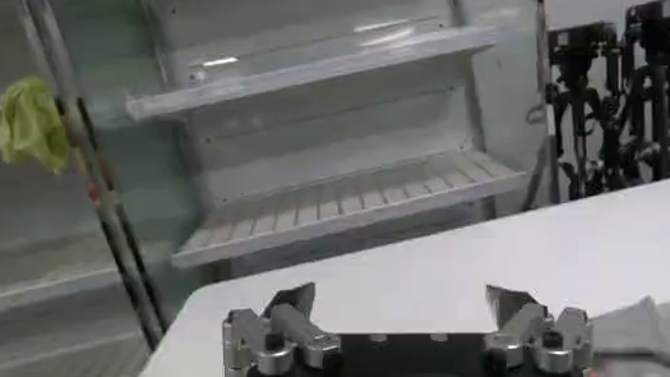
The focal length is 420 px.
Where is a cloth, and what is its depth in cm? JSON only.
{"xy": [26, 120], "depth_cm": 90.5}
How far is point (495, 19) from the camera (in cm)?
108.7
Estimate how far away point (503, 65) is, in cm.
110.6
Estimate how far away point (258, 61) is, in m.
1.301
